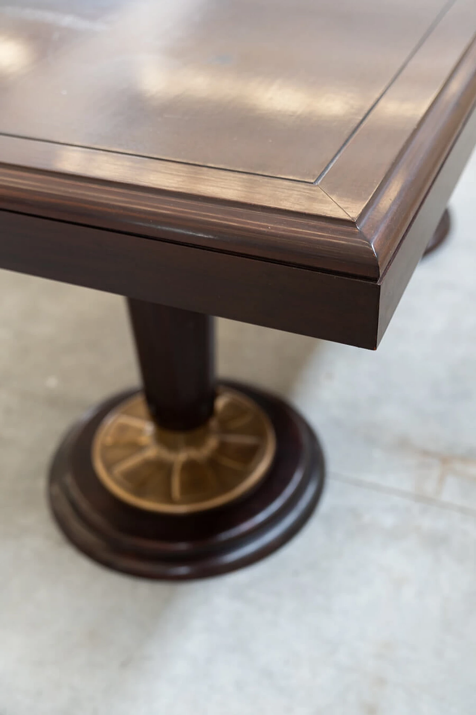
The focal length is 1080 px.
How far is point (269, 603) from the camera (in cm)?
147.1
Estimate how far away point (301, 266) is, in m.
1.02
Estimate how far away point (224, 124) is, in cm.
112.7
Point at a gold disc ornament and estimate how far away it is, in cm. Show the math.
Position in the image: (183, 455)
Edge pixels: (93, 464), (275, 447)
Span in the image = √((275 − 93)² + (464 − 447)²) = 183 px
Real span ≈ 27.3 cm
Depth = focal length × real span ÷ span in the image = 1080 × 27.3 ÷ 183 = 161.1 cm
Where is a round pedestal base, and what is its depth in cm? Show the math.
Position in the image: (186, 529)
Edge pixels: (55, 516), (321, 491)
Span in the image = √((321 − 55)² + (516 − 491)²) = 267 px
Real span ≈ 38.6 cm
Depth = focal length × real span ÷ span in the image = 1080 × 38.6 ÷ 267 = 156.1 cm
